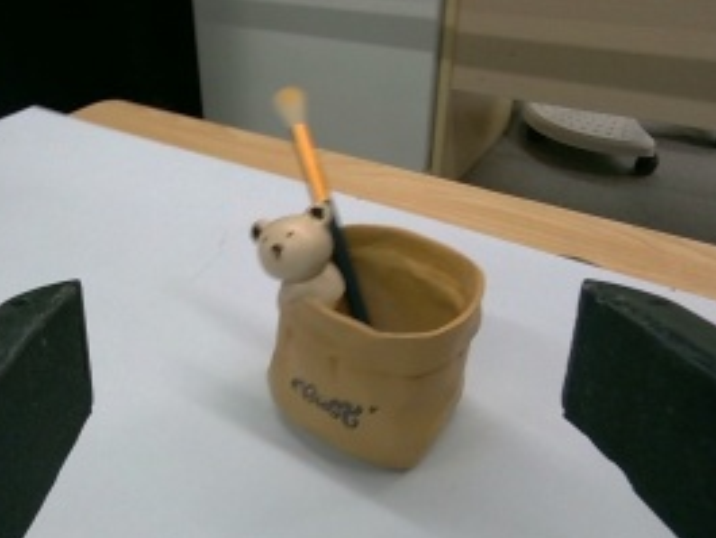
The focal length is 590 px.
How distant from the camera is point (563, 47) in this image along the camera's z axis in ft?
4.303

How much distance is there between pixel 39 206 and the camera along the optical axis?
1.380ft

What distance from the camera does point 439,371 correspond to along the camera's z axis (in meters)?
0.218

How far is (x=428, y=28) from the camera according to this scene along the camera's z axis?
1385 millimetres

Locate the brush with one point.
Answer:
(317, 185)

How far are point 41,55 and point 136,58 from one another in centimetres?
26.5

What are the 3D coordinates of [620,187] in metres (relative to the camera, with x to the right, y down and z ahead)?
(0.704, -0.220, 1.713)

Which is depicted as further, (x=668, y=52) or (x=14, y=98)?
(x=668, y=52)

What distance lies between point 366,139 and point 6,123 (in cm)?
112.1

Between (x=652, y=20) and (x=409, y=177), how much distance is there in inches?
38.20

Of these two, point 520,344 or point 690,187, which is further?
point 690,187

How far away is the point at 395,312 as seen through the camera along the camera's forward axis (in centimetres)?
26.7

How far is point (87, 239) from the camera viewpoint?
1.260 feet

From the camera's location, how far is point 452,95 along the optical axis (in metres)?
1.484

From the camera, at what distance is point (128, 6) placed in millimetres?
1321

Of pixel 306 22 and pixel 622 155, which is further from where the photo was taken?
pixel 622 155

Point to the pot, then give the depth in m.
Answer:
(374, 350), 0.205 m

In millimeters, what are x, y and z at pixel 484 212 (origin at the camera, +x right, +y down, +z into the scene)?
(93, -42, 456)

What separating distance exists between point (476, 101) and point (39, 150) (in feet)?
4.415
